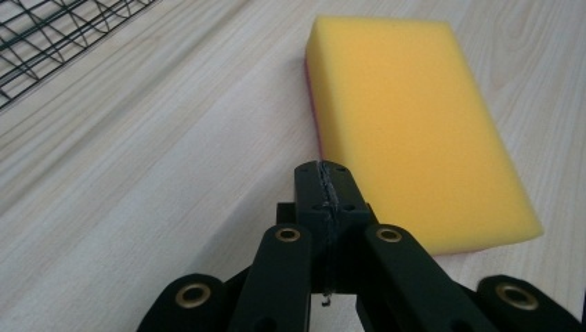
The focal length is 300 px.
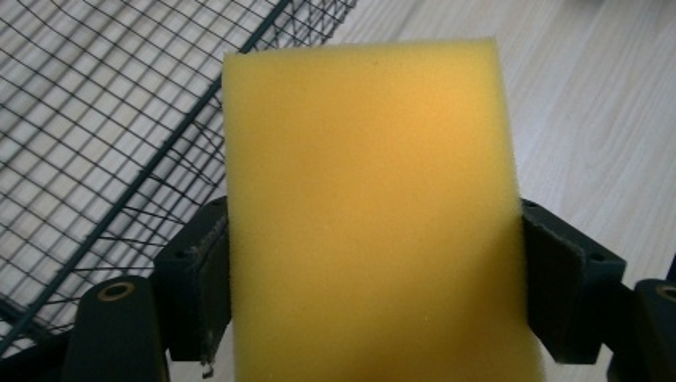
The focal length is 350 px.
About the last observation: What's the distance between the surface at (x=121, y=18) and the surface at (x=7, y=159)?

About 10.5 centimetres.

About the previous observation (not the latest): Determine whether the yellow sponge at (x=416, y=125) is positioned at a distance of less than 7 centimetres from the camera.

No.

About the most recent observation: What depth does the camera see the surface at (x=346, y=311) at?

About 7.1 centimetres.

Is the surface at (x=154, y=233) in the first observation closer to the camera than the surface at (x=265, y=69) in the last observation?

No.

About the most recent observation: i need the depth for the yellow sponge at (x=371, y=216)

About 7.2 centimetres.

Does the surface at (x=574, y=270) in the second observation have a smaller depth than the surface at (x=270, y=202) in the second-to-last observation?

Yes.

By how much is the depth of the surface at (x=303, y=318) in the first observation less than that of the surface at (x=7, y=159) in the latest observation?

14.5 centimetres.

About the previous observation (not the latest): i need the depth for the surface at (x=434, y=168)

About 11.6 centimetres.

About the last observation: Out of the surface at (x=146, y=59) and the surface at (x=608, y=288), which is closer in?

The surface at (x=608, y=288).

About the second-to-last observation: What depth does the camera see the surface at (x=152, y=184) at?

About 12.5 centimetres.

